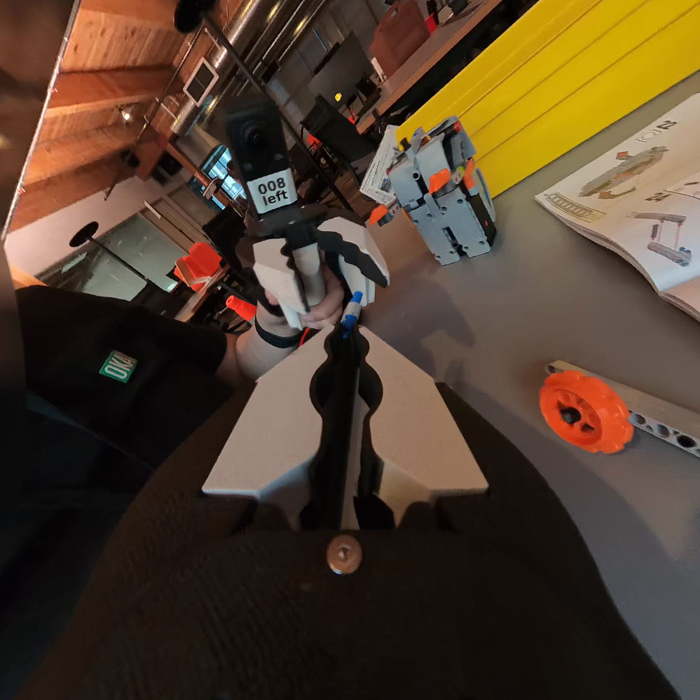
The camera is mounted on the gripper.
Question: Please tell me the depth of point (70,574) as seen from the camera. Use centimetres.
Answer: 20.7cm

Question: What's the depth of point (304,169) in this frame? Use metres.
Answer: 4.194m

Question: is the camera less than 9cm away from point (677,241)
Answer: no

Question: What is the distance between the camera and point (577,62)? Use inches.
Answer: 10.2in

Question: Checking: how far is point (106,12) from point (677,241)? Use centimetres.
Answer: 549.0cm

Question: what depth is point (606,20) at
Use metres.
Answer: 0.239m

